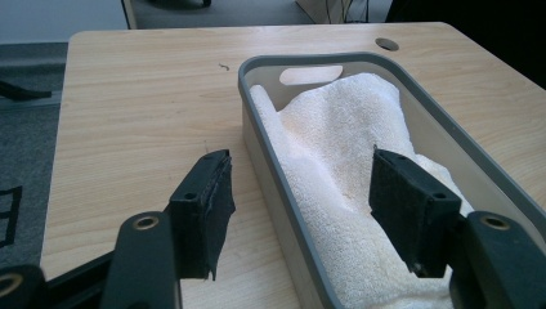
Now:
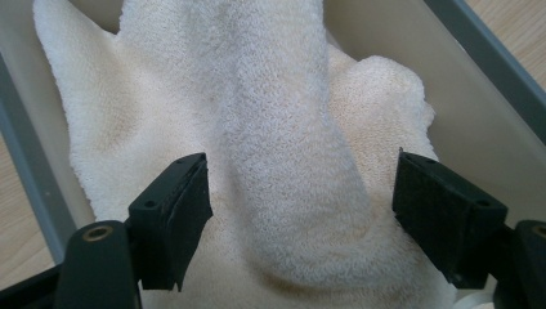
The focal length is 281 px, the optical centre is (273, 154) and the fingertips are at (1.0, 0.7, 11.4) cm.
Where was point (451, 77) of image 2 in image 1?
[464, 171]
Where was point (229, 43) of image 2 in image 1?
[361, 123]
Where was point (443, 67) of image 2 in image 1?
[459, 166]
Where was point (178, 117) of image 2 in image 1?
[313, 156]
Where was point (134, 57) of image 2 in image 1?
[289, 123]
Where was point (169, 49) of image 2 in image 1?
[315, 123]
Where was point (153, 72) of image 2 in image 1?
[298, 133]
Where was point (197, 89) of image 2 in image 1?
[329, 144]
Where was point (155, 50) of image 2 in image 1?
[306, 122]
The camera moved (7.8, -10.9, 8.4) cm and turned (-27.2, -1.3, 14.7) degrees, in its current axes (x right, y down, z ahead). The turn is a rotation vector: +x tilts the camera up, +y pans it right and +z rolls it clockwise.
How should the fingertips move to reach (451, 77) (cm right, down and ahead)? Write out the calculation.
In image 1: (464, 171)
Lens distortion: small
Without the rotation = (464, 171) rotated by (27.2, 1.3, -14.7) degrees = (480, -30)
Disparity in y = -30 − 77 = -107 px
Pixels from centre = -30 − 154 = -184 px
Depth = (focal length × move down − pixels from centre × move ahead) / disparity = (281 × (-10.9) − (-184) × 8.4) / (-107) = (-3062.9 − (-1545.6)) / (-107) = -1517.3 / (-107) = 14.2 cm
Right of the camera ≈ 9.2 cm
Down from the camera ≈ -3.9 cm
Offset = (right, down, depth) − fingertips = (9.2, -3.9, 14.2) − (1.0, 0.7, 11.4) = (8.2, -4.6, 2.8) cm
Would closing now pinch that exact spot? no
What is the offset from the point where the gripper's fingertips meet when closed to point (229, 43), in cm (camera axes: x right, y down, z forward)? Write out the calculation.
In image 1: (361, 123)
Lens distortion: small
Without the rotation = (361, 123) rotated by (27.2, 1.3, -14.7) degrees = (355, -61)
Disparity in x = 355 − 229 = 126 px
Pixels from centre = 355 − 273 = 82 px
Depth = (focal length × move right − pixels from centre × move ahead) / disparity = (281 × 7.8 − 82 × 8.4) / 126 = (2191.8 − 688.8) / 126 = 1503 / 126 = 11.9 cm
Right of the camera = (x − centre x) × depth / focal length = (229 − 273) × 11.9 / 281 = -1.9 cm
Down from the camera = (y − centre y) × depth / focal length = (43 − 154) × 11.9 / 281 = -4.7 cm
Offset = (right, down, depth) − fingertips = (-1.9, -4.7, 11.9) − (1.0, 0.7, 11.4) = (-2.9, -5.4, 0.5) cm
Would closing now pinch that exact spot? no
